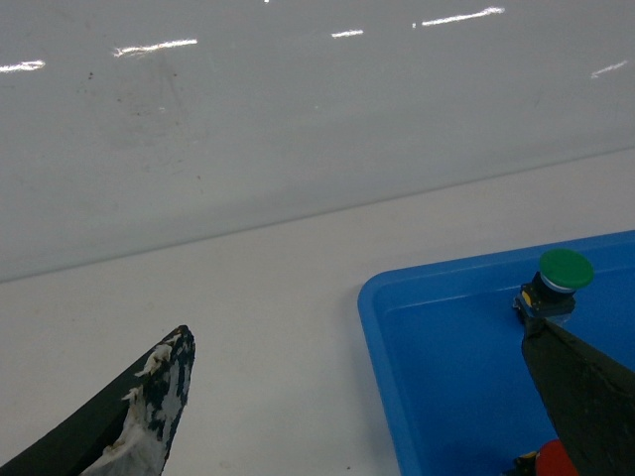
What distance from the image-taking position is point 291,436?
306 millimetres

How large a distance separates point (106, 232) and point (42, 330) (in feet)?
0.399

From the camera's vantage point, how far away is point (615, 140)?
542mm

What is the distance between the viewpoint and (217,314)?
1.265ft

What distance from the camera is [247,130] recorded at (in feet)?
1.410

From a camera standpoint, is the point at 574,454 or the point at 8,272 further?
the point at 8,272

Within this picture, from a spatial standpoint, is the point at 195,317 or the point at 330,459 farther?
the point at 195,317

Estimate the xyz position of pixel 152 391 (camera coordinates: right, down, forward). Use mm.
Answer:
(-35, 28, 79)

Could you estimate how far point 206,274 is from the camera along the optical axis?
42.3 cm

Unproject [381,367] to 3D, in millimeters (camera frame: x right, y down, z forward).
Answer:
(40, 90, 305)

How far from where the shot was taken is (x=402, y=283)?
360mm

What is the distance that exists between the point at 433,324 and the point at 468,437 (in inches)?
3.81

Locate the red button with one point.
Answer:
(553, 462)

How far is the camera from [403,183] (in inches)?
19.87

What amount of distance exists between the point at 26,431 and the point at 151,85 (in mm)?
322

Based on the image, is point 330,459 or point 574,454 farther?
point 330,459

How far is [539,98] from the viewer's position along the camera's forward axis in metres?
0.486

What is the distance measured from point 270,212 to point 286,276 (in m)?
0.106
